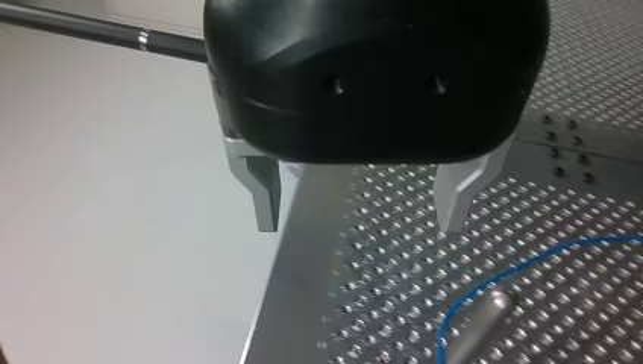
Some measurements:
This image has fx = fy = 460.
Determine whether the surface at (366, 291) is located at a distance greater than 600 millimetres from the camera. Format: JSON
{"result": false}
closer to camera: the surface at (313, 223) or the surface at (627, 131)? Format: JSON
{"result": "surface at (313, 223)"}
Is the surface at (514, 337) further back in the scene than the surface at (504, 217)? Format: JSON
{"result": false}
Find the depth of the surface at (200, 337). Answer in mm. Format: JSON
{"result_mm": 317}
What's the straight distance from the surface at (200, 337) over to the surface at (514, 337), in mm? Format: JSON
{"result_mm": 227}
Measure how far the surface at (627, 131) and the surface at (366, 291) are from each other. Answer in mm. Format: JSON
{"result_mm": 401}
